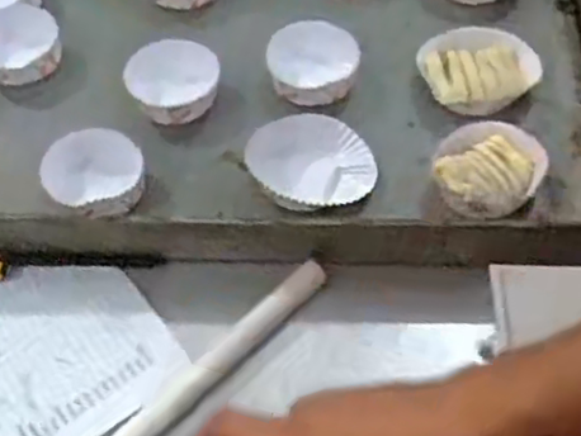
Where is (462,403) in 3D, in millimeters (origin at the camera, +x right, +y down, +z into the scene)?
(85, 92, 422)

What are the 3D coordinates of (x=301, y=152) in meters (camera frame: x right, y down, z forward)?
(0.008, -0.051, 0.679)

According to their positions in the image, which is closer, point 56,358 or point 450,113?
point 56,358

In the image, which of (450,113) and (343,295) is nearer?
(343,295)

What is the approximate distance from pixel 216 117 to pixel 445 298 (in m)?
0.25

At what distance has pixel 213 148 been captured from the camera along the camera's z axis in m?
0.71

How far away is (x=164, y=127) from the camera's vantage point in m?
0.73

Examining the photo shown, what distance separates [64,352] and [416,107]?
0.35 m

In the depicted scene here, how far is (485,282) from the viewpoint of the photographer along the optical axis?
2.026ft

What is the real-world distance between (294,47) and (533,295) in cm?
29.3

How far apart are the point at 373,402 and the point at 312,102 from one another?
337 mm

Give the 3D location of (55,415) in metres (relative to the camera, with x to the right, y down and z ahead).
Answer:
(-0.159, 0.133, 0.570)

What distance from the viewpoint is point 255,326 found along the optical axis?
0.60 m

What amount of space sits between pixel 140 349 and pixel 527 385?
280 millimetres

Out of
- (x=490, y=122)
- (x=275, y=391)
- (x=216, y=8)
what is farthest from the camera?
(x=216, y=8)

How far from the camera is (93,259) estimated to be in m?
0.63

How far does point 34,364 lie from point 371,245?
0.26 metres

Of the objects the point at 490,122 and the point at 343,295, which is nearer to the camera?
the point at 343,295

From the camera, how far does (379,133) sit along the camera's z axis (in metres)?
0.71

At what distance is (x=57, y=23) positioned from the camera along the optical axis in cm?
76.2

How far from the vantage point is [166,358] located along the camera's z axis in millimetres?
588

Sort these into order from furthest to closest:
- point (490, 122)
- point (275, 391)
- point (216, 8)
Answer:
1. point (216, 8)
2. point (490, 122)
3. point (275, 391)

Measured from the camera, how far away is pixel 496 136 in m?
0.68
